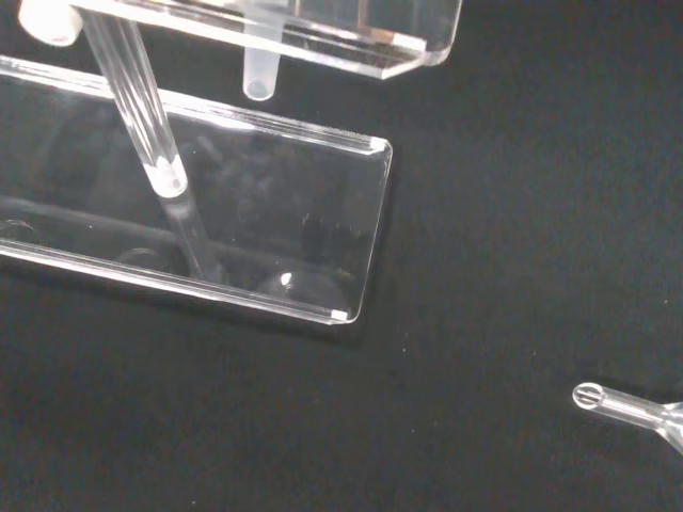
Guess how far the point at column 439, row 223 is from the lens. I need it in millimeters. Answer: 313 mm
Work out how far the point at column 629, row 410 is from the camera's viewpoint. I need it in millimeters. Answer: 284 mm
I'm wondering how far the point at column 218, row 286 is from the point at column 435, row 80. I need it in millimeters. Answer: 157 mm
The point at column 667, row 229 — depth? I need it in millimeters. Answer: 321 mm
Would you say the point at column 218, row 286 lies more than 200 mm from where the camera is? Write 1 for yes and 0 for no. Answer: 1
